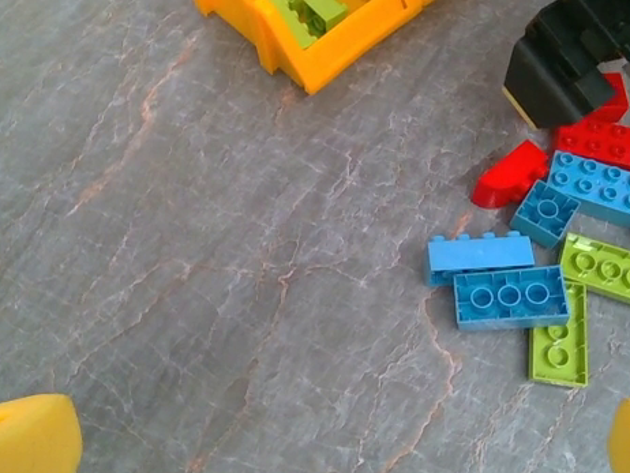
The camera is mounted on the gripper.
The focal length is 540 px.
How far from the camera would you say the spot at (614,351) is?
The spot at (614,351) sits about 32.6 centimeters away.
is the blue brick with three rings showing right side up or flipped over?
it's flipped over, with its hollow underside facing up.
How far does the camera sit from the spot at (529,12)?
Roughly 43.9 centimeters.
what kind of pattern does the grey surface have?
marble-like veins
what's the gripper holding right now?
nothing
